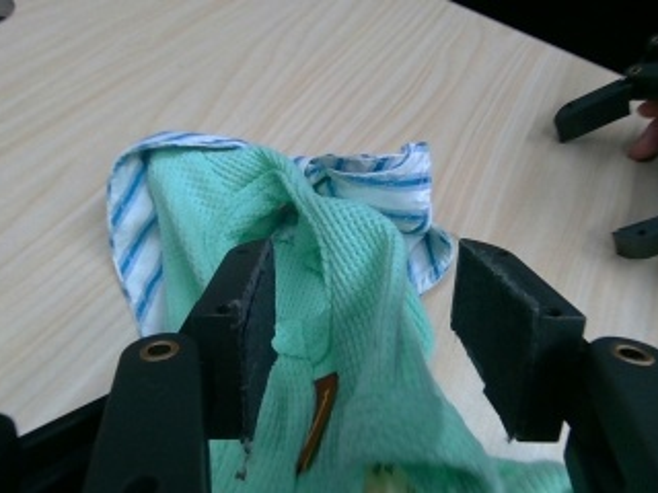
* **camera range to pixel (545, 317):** 0.070 m
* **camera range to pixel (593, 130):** 0.289 m
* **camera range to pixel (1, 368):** 0.154 m
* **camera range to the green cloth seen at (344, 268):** 0.138 m
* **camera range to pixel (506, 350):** 0.080 m
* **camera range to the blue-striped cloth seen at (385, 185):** 0.154 m
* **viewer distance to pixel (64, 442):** 0.062 m
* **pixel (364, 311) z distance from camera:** 0.132 m
